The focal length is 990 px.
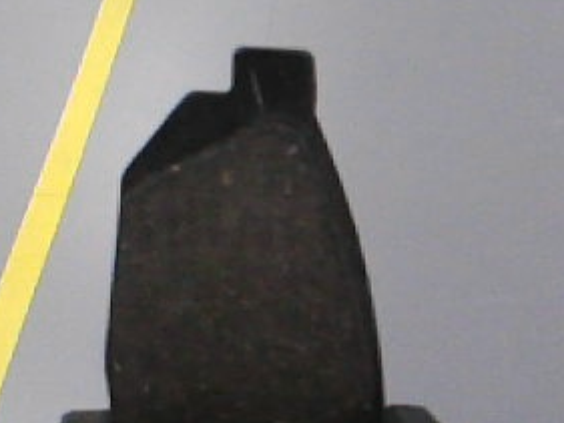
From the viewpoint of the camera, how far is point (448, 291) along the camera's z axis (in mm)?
1173

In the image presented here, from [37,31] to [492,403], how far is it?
66.7 cm

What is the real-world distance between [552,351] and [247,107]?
1096 mm

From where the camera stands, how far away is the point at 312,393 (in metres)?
0.122

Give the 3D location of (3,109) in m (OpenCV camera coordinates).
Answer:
(-0.306, -0.112, 1.083)

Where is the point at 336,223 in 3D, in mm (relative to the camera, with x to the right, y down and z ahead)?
(7, 2, 128)

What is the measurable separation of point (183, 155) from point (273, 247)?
1.8 cm

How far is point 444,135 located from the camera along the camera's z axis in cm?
116.5

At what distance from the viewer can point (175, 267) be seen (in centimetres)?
12.9

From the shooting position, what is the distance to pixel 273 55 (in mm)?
139

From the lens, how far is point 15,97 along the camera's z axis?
108.5 cm

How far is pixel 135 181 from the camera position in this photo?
0.448 feet

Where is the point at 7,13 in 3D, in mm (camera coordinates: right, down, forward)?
(-309, -223, 1115)

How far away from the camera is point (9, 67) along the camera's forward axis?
1.092 metres

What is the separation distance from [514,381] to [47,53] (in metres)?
0.649

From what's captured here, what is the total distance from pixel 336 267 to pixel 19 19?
1052 millimetres

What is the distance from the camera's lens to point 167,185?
0.133 metres
